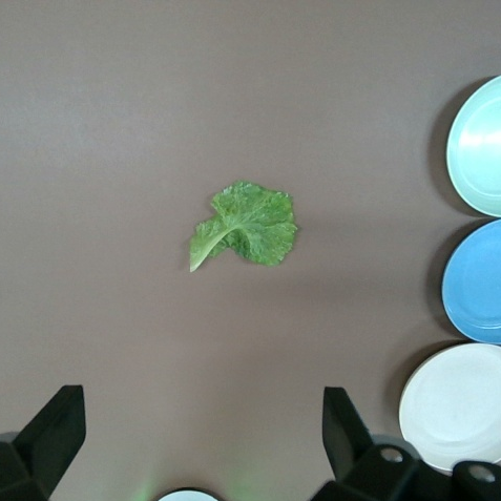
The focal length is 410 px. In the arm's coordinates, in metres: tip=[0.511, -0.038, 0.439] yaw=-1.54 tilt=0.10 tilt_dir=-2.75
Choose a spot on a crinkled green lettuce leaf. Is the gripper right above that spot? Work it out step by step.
Crinkled green lettuce leaf: at (252, 223)
Where the gripper would land: (211, 247)
Error right in the picture ~ 0.059 m
Error up in the picture ~ 0.033 m
Picture right, in the arm's axes = (cos(yaw), sin(yaw)) = (cos(-1.54), sin(-1.54)) = (0.031, -1.000)
Picture up, in the arm's axes = (-sin(yaw), cos(yaw)) = (1.000, 0.031)
Move = error right * picture right + error up * picture up = 0.059 * (0.031, -1.000) + 0.033 * (1.000, 0.031) = (0.035, -0.058) m
Target = tip + move = (0.511, -0.038) + (0.035, -0.058) = (0.546, -0.096) m
Length of the move = sqrt(0.035**2 + (-0.058)**2) = 0.068 m
Lined up (within 0.02 m)? 0.068 >= 0.02, so no
